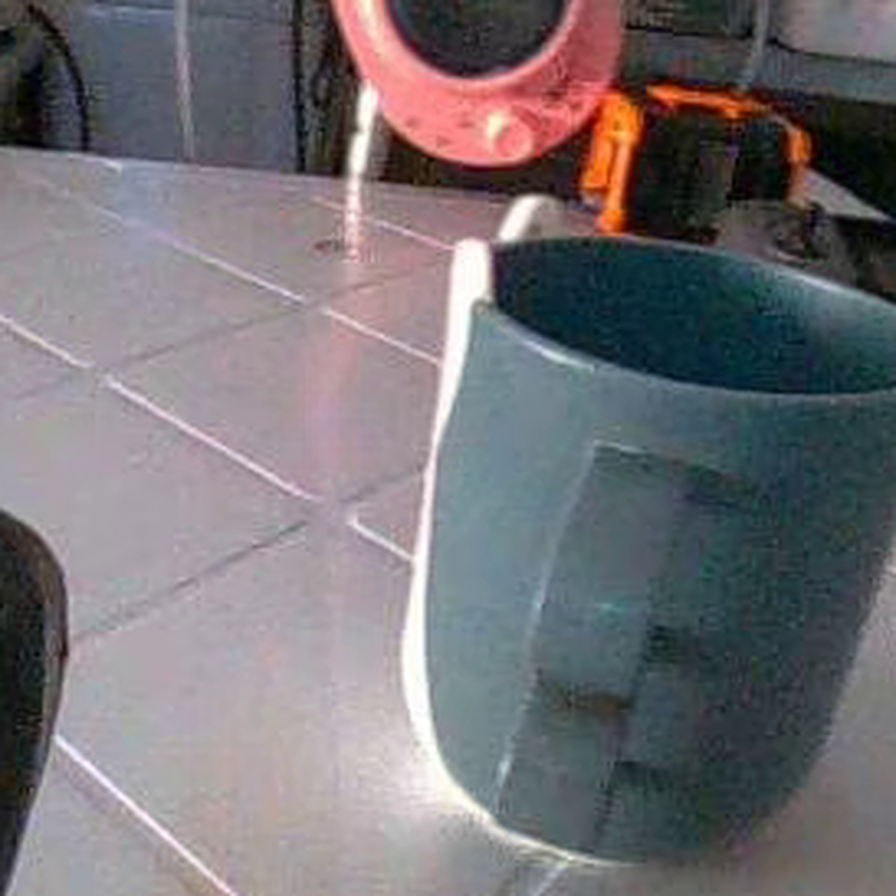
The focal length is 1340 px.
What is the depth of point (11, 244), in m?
0.509
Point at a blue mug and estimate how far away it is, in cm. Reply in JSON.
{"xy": [664, 543], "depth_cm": 19.2}
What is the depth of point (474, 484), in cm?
21.0
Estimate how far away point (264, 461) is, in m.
0.365
